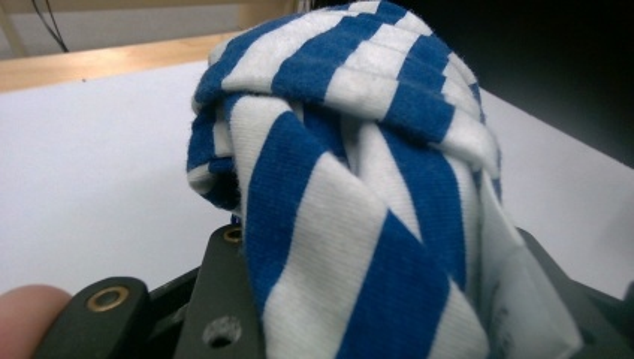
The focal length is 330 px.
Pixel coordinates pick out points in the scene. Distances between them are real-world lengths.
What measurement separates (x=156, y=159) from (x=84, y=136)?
5.8cm

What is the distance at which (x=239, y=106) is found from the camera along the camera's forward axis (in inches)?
2.59

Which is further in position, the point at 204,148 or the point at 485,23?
the point at 485,23

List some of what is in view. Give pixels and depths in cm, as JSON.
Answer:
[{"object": "striped cloth", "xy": [352, 186], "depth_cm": 5.8}]

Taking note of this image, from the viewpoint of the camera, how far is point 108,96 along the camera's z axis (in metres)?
0.28

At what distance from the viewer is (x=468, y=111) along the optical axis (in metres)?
0.07

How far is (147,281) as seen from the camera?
0.17 metres

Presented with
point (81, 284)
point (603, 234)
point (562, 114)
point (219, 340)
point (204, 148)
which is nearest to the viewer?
point (219, 340)

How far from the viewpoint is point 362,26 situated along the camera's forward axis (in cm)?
8.7

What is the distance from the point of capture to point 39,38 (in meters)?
1.18

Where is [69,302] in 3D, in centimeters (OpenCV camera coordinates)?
(-4.8, 2.4, 6.3)

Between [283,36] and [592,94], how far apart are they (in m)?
0.41

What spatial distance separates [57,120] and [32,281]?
0.14 meters

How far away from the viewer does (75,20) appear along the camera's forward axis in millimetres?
1195

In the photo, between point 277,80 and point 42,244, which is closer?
point 277,80

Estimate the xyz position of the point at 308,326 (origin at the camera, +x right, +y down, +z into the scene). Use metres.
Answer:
(-0.001, 0.027, 0.059)

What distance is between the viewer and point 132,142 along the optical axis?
0.796ft

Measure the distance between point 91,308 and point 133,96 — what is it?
0.27 m
